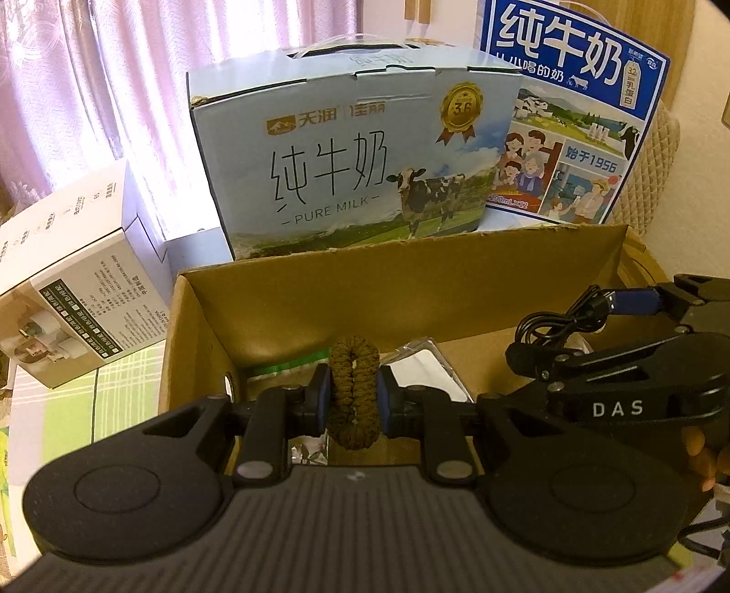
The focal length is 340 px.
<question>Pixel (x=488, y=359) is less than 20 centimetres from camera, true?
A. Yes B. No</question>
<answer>B</answer>
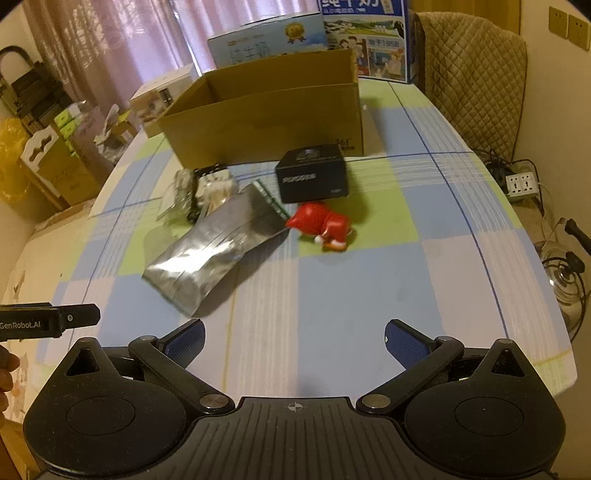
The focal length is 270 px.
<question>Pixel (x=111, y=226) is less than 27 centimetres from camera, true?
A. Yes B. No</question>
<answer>B</answer>
